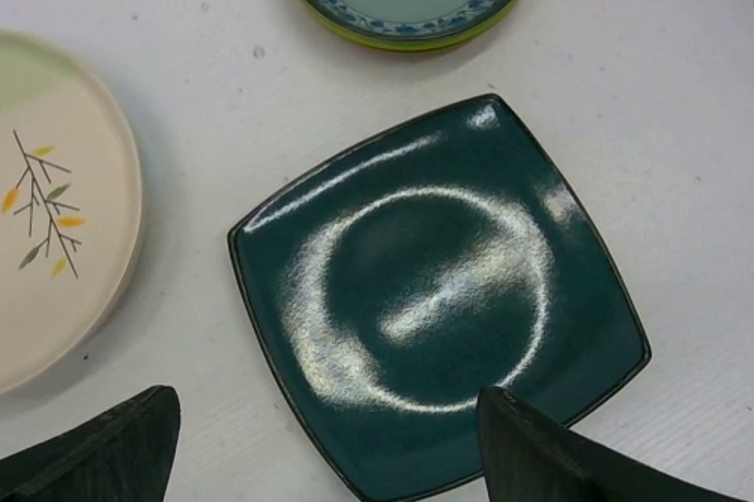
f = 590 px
Only counting the approach direction, the top plate near x=392, y=8 is forward of the fingertip plane by 27 cm.
From the hand's current position, the top plate near x=392, y=8 is to the right.
